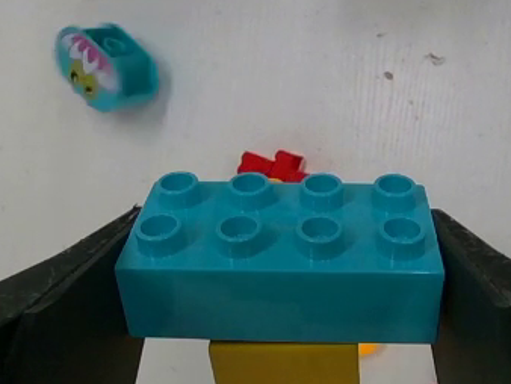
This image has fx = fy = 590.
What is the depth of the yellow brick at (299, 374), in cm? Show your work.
True size: about 3.2 cm
Opposite edges: (213, 374), (359, 374)
Size in the image = 359 - 213 = 146 px
Depth = focal length * true size / size in the image = 590 * 3.2 / 146 = 12.9 cm
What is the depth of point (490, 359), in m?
0.089
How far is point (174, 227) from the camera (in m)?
0.119
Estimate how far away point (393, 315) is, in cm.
11.8
